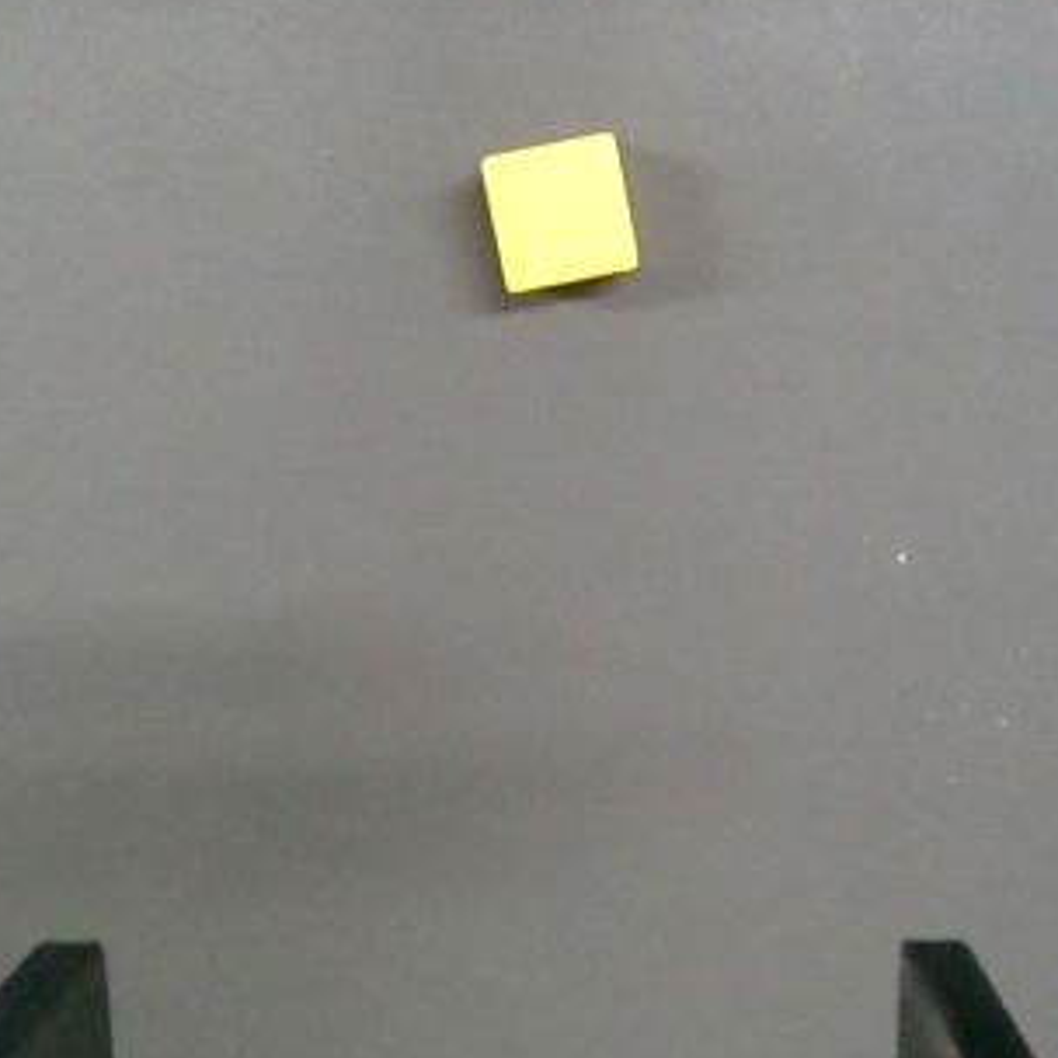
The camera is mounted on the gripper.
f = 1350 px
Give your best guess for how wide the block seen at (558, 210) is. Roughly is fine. 5 centimetres
